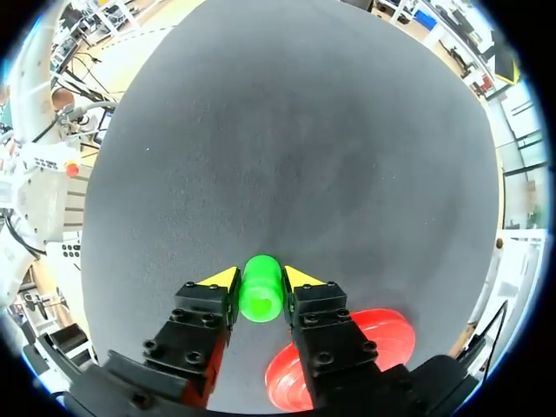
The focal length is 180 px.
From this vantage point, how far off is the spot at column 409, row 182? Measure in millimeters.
~129 mm
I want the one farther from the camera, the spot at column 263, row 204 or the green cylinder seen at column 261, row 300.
The spot at column 263, row 204
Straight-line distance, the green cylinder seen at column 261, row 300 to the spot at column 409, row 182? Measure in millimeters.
~154 mm
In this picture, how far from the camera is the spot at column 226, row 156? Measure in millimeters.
~137 mm
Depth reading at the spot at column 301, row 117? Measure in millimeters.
~136 mm
